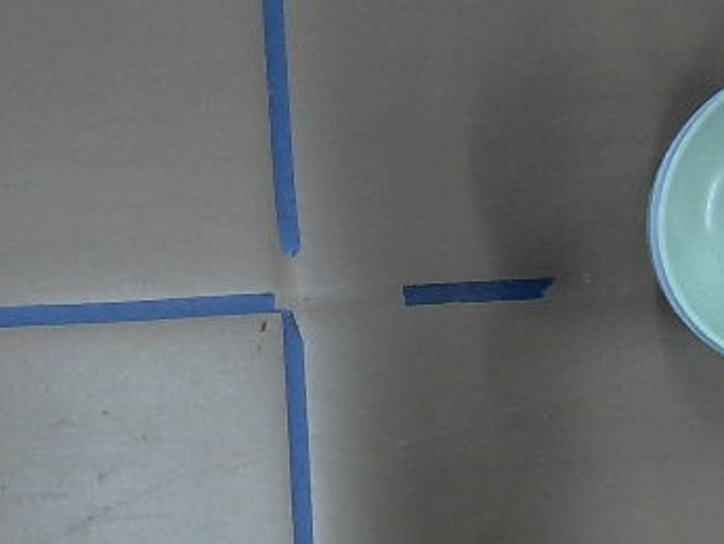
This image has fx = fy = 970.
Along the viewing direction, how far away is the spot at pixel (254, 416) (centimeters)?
48.4
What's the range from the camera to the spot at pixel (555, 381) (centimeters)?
48.4
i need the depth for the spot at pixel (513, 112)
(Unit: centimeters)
48.0
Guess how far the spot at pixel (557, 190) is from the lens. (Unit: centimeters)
48.2
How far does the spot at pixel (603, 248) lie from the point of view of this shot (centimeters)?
48.3
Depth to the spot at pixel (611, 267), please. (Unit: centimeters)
48.3
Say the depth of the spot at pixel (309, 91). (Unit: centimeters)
47.9
